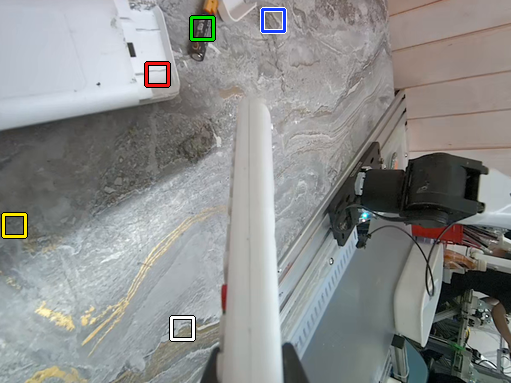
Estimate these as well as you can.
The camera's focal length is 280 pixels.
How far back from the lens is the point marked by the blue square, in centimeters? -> 27.6 centimeters.
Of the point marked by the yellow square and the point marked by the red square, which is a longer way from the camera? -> The point marked by the red square.
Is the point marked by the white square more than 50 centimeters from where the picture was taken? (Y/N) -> N.
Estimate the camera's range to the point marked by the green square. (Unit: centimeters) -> 20.2 centimeters.
